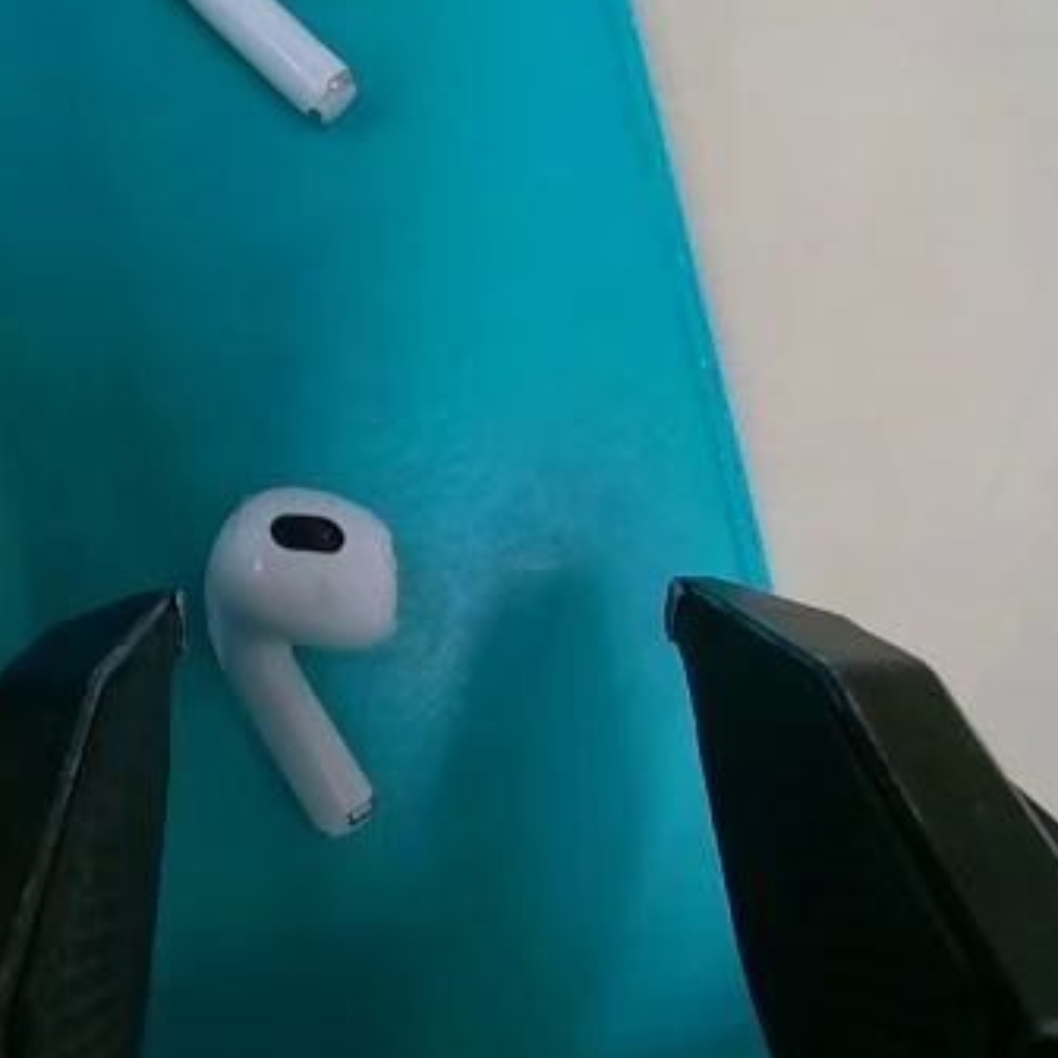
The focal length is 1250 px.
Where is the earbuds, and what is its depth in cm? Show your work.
Location: (297, 615)
Edges: (300, 489), (300, 804)
Span in the image = 804 - 489 = 315 px
Physical span ≈ 2.9 cm
Distance = focal length * physical span / span in the image = 1250 * 2.9 / 315 = 11.5 cm
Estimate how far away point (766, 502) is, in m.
0.134
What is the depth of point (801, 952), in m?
0.077
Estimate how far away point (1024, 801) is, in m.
0.067
